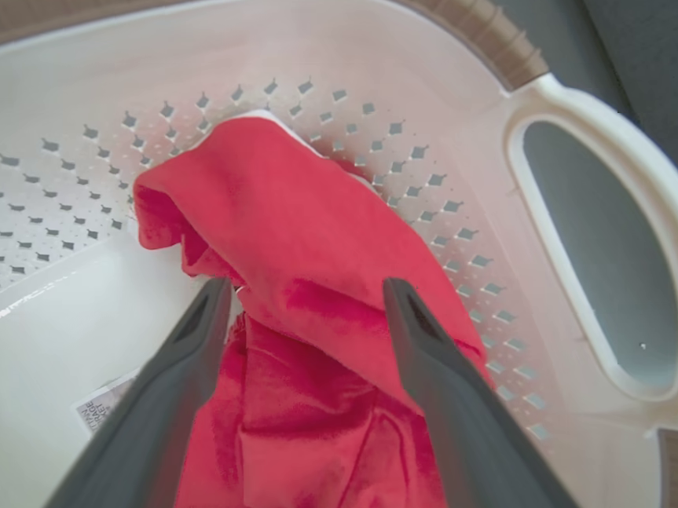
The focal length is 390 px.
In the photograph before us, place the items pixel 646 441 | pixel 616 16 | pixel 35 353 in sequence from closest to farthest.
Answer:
pixel 646 441, pixel 35 353, pixel 616 16

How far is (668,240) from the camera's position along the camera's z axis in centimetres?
9.4

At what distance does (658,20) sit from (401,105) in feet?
0.787

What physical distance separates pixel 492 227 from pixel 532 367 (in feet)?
0.199

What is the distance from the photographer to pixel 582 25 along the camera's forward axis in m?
0.312

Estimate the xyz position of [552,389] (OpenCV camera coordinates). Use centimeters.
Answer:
(8.5, 5.4, 15.3)

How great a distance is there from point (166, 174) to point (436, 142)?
4.13 inches

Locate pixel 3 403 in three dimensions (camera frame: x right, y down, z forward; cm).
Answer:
(-20.3, 9.1, 21.0)

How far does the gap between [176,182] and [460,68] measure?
106 millimetres

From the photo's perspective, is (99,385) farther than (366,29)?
Yes

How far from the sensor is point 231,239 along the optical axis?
129mm

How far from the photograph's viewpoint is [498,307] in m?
0.160

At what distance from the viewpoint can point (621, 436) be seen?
0.431 ft

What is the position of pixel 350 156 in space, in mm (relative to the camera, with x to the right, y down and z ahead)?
(6, -46, 184)

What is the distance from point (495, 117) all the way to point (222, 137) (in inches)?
3.90

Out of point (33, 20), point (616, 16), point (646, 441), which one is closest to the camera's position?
point (33, 20)

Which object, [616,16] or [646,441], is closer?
[646,441]

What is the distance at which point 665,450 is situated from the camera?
0.118 metres

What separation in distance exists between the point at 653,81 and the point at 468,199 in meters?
0.240

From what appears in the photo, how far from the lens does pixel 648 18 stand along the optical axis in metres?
0.261

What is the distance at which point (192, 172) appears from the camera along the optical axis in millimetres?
142

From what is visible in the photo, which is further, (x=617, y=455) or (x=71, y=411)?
(x=71, y=411)

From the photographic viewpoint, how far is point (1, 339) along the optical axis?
0.699 feet
